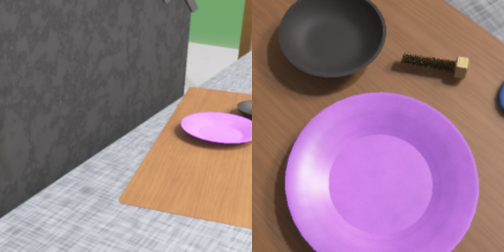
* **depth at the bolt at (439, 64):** 408 mm
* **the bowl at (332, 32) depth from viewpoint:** 428 mm
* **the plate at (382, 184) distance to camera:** 367 mm
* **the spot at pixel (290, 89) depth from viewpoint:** 405 mm
